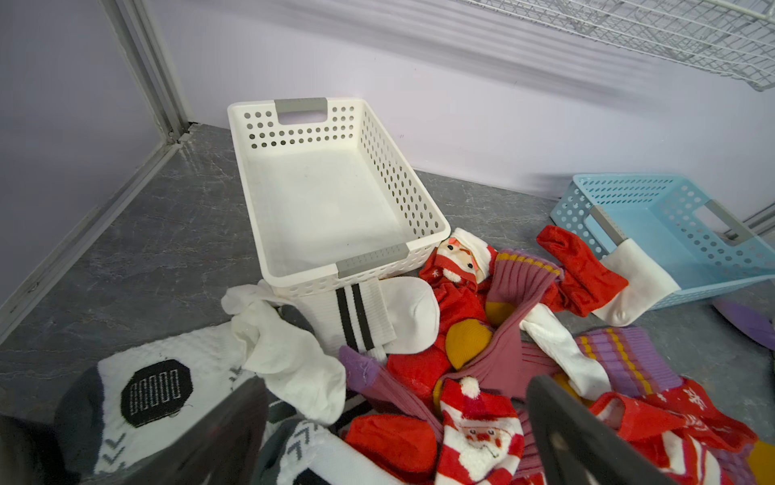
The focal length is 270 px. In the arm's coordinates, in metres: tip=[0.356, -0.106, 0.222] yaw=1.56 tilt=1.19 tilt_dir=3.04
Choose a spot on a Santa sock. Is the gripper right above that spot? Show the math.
Santa sock: pixel (482, 447)
Going straight down, the gripper lands at: (348, 446)
Error right in the image ≈ 0.112 m
Error up in the image ≈ 0.001 m
Image right, in the arm's axes = (cos(yaw), sin(yaw)) = (cos(1.56), sin(1.56)) = (0.011, 1.000)
Image up, in the arm's axes = (-sin(yaw), cos(yaw)) = (-1.000, 0.011)
Move = error right × image right + error up × image up = 0.112 × (0.011, 1.000) + 0.001 × (-1.000, 0.011) = (0.000, 0.112) m
Target = tip + move = (0.356, -0.106) + (0.000, 0.112) = (0.356, 0.006) m
Length of the move = √(0.000² + 0.112²) = 0.112 m
Lined up (within 0.02 m)? 0.112 ≥ 0.02, so no
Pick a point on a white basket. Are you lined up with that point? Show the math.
White basket: pixel (348, 221)
Going straight down, the gripper lands at: (348, 446)
Error right in the image ≈ -0.022 m
Error up in the image ≈ 0.260 m
Image right, in the arm's axes = (cos(yaw), sin(yaw)) = (cos(1.56), sin(1.56)) = (0.011, 1.000)
Image up, in the arm's axes = (-sin(yaw), cos(yaw)) = (-1.000, 0.011)
Move = error right × image right + error up × image up = -0.022 × (0.011, 1.000) + 0.260 × (-1.000, 0.011) = (-0.260, -0.019) m
Target = tip + move = (0.356, -0.106) + (-0.260, -0.019) = (0.096, -0.125) m
Length of the move = √((-0.260)² + (-0.019)²) = 0.261 m
Lined up (within 0.02 m)? 0.261 ≥ 0.02, so no
